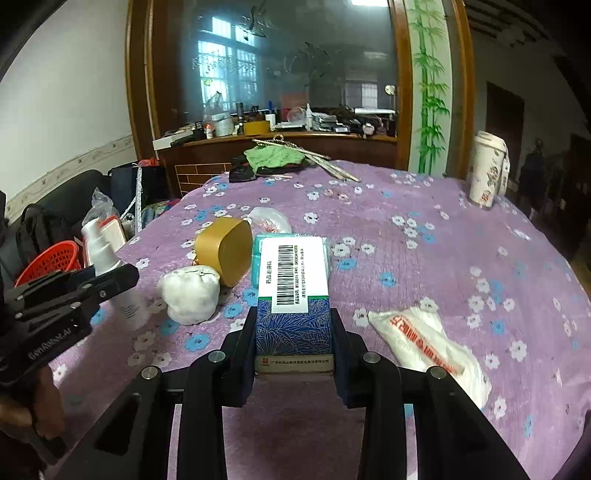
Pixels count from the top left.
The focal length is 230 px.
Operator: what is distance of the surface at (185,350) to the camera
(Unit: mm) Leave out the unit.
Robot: 176
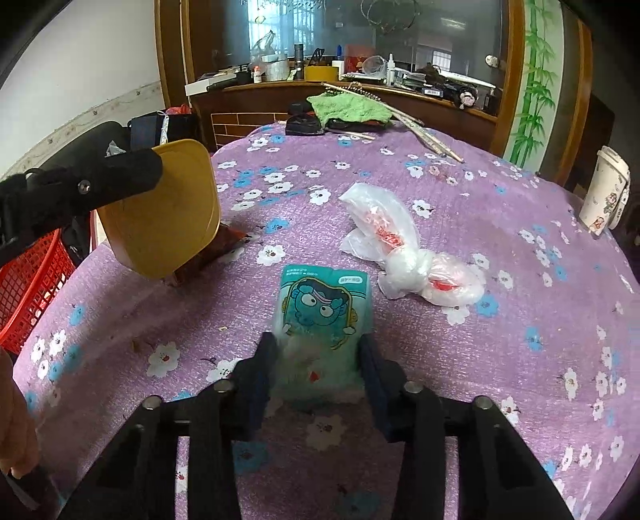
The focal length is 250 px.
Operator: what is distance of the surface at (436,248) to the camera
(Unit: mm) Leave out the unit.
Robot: 190
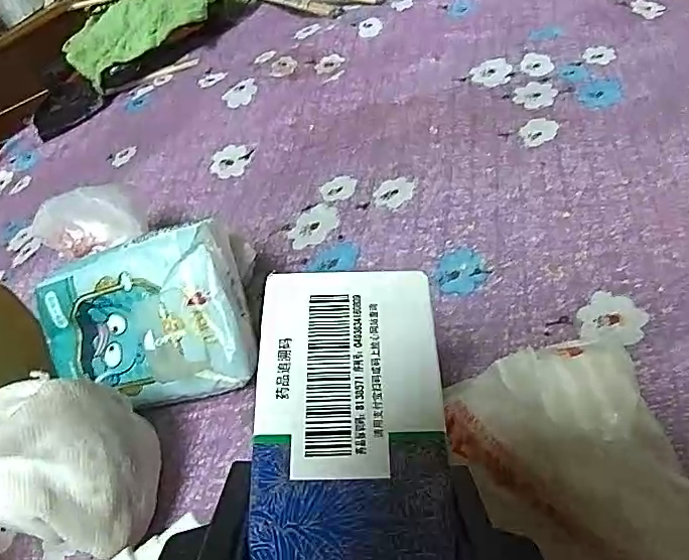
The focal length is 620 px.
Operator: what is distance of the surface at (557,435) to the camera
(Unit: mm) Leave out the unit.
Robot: 129
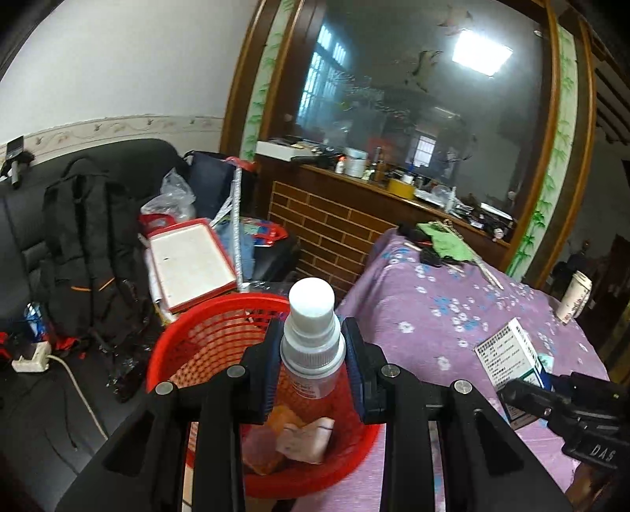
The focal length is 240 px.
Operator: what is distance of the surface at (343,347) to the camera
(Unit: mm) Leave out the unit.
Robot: 97
